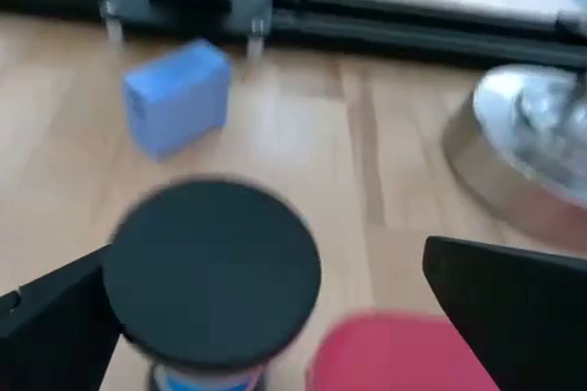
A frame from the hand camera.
Operator: What would you say the width of the black disc located at (212, 265) is? In cm, please.
Robot: 4.5
Operator: What depth would a depth sensor at the camera report for the black disc located at (212, 265)? In cm, please.
Robot: 8.6
